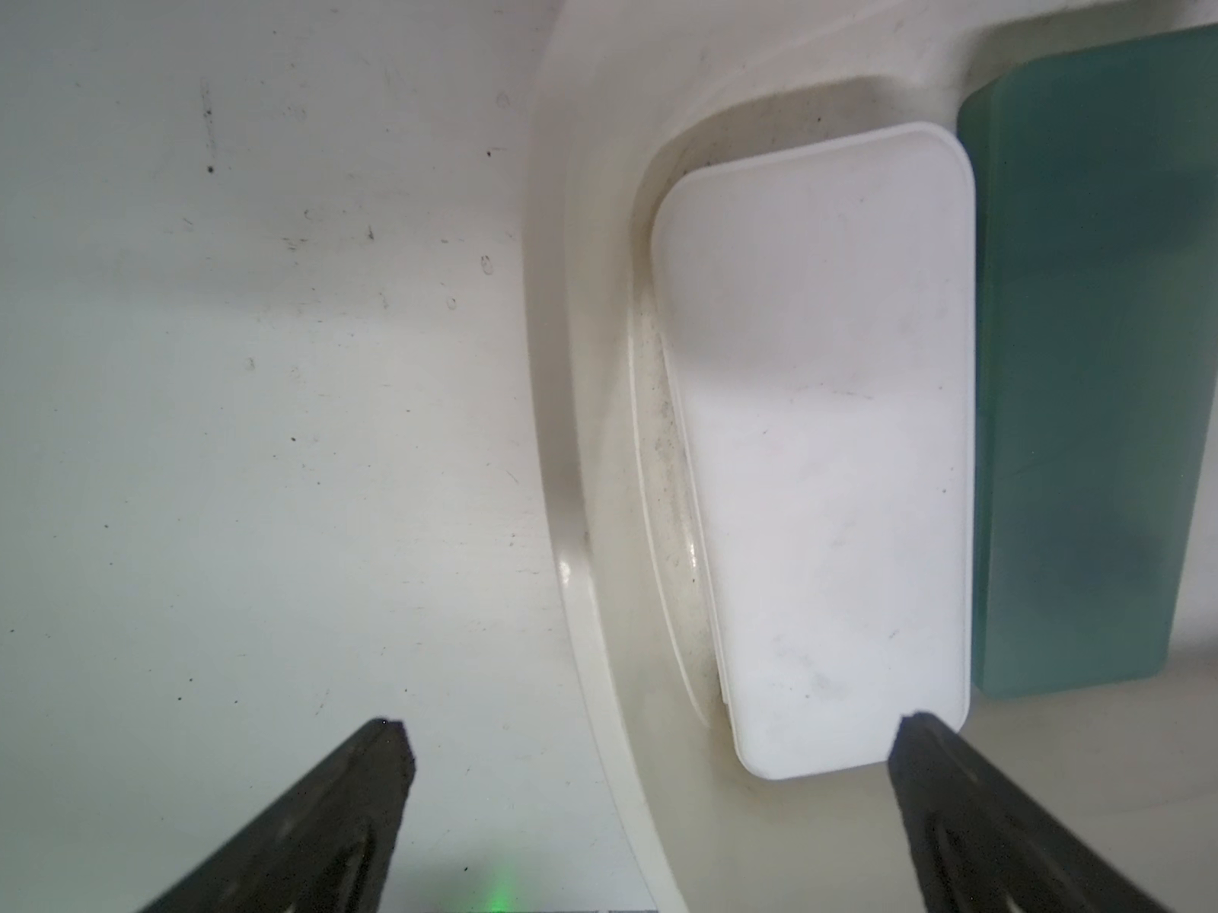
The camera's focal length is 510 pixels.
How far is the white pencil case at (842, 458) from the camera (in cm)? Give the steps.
Physical size ≈ 19.8 cm
Edges: (802, 146), (882, 759)
Size in pixels = √((882 - 802)² + (759 - 146)²) = 618 px
Depth = focal length × physical size / size in pixels = 510 × 19.8 / 618 = 16.3 cm
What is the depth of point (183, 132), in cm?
15.3
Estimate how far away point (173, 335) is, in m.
0.17
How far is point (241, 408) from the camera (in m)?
0.18
